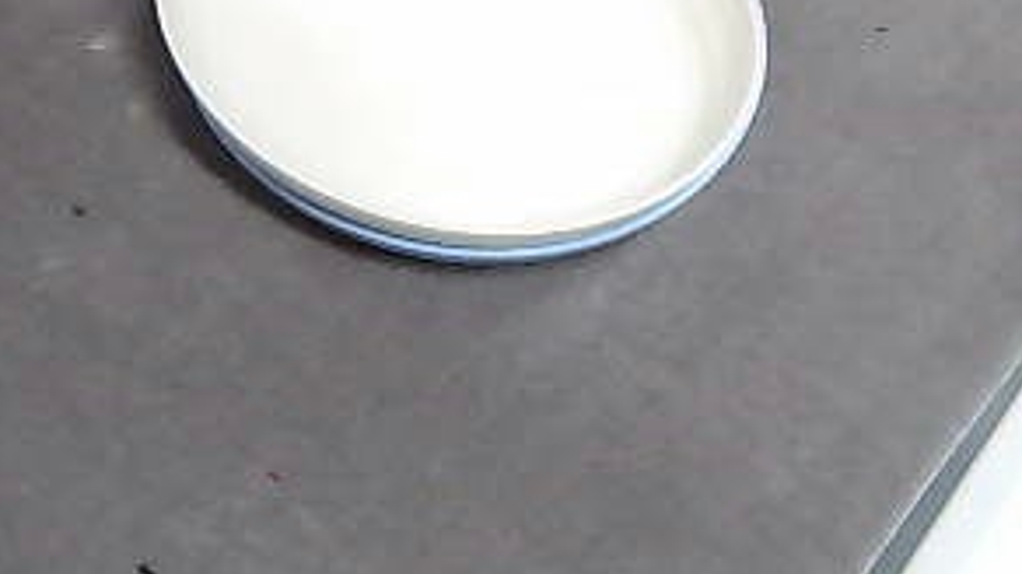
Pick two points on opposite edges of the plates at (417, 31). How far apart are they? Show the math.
Actual size ≈ 20.0 cm
Opposite edges: (159, 31), (764, 31)
Size in the image = 764 - 159 = 605 px
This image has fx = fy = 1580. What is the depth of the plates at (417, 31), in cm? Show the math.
Depth = focal length * actual size / size in the image = 1580 * 20.0 / 605 = 52.2 cm
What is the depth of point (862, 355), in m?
0.50
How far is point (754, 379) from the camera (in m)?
0.49
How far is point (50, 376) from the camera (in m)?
0.46
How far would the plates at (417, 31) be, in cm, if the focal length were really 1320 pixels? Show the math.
Depth = focal length * actual size / size in the image = 1320 * 20.0 / 605 = 43.6 cm
